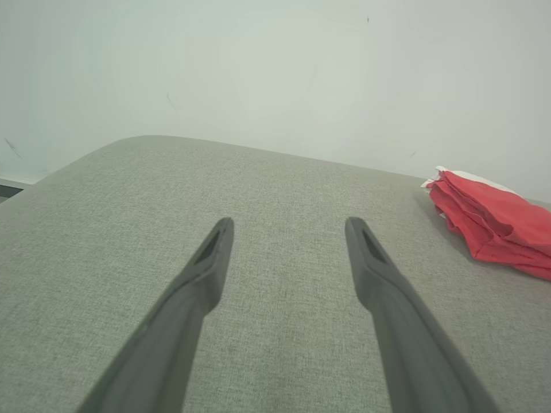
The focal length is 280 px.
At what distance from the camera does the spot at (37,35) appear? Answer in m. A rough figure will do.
0.63 meters from the camera.
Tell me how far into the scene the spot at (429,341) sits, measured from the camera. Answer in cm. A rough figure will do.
About 6 centimeters.
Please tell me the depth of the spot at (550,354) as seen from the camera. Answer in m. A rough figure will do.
Close to 0.20 meters.
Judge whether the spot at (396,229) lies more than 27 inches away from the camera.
no
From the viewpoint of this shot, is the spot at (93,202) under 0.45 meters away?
yes
